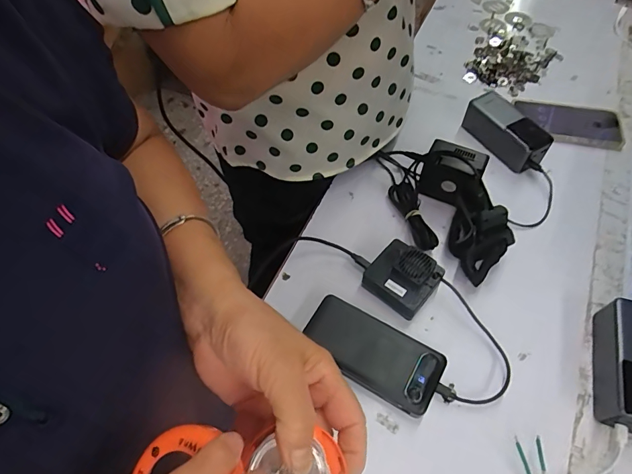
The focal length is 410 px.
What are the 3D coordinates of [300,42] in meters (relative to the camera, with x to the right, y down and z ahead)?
(-0.014, -0.170, 0.358)

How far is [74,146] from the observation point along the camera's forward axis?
21.6cm

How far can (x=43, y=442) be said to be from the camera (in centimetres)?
20.1

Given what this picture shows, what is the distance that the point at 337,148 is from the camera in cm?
54.5

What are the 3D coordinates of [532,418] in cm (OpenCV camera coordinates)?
(22.6, 19.0, 42.7)

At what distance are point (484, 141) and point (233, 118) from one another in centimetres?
39.3

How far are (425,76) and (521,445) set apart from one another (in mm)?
606

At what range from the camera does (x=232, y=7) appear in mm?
326

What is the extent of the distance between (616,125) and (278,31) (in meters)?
0.620

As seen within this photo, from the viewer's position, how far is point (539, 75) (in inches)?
29.89

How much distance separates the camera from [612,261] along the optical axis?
542 millimetres

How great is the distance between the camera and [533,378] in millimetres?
460

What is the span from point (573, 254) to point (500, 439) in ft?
0.893

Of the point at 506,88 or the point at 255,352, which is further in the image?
the point at 506,88

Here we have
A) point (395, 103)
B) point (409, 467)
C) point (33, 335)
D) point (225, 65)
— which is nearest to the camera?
point (33, 335)

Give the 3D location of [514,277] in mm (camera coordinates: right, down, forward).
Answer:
(262, 53, 537)

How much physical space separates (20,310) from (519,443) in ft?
1.451

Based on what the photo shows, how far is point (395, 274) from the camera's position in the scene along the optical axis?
490 millimetres

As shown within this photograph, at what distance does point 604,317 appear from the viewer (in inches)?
18.69

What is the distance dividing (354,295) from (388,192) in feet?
0.545

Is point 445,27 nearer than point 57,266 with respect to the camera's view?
No

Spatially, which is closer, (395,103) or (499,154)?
(395,103)

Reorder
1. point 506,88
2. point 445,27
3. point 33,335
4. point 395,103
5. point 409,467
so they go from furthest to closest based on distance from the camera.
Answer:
1. point 445,27
2. point 506,88
3. point 395,103
4. point 409,467
5. point 33,335
